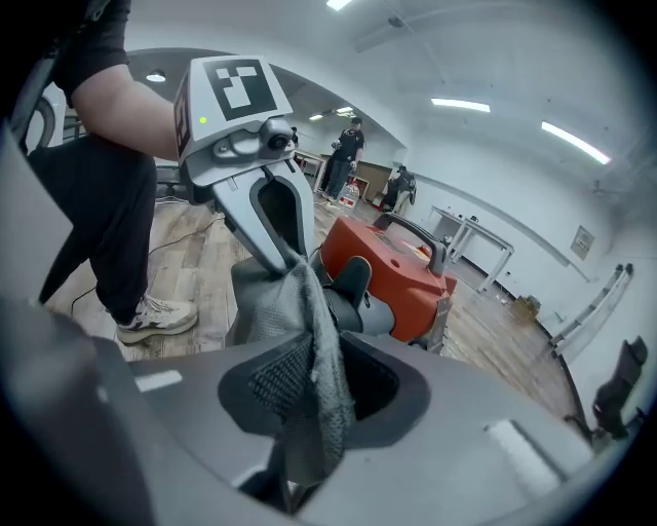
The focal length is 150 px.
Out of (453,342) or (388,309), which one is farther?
(453,342)

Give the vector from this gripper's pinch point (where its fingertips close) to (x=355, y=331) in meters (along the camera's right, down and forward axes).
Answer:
(0.033, 0.019, 0.036)

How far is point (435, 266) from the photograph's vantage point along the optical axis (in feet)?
0.594

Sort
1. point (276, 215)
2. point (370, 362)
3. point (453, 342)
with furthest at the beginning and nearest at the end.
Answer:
point (453, 342) → point (276, 215) → point (370, 362)

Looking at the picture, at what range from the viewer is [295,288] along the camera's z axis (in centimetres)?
12.4

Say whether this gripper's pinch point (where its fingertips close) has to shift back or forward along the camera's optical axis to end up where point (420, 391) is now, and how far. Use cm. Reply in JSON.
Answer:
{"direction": "back", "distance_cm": 6.6}

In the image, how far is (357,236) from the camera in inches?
7.19

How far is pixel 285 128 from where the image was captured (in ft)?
0.351

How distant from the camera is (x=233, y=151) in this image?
0.320 ft

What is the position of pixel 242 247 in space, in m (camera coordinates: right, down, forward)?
(-0.485, -0.059, 0.810)

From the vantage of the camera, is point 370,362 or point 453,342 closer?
point 370,362

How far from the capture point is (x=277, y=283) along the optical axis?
5.44 inches

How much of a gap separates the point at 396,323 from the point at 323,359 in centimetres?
11.7

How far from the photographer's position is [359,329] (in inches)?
5.73

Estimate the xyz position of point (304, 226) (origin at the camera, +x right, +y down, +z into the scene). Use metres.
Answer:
(-0.026, -0.033, 0.162)

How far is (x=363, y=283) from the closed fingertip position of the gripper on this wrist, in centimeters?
5.6

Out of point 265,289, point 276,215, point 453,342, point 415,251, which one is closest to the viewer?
point 265,289

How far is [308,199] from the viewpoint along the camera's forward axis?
0.552 ft

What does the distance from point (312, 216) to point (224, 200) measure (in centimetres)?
9.2

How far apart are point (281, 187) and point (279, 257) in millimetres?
73

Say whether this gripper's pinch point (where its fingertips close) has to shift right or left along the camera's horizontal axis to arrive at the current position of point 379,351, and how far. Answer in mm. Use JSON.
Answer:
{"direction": "right", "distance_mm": 33}

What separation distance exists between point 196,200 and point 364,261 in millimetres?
165

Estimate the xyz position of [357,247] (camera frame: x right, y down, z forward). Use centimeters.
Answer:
(3.3, -1.2, 17.9)

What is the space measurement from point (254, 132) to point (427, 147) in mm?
5719

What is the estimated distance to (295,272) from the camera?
137 millimetres

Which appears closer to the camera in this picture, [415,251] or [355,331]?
[355,331]

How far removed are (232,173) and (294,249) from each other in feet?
0.300
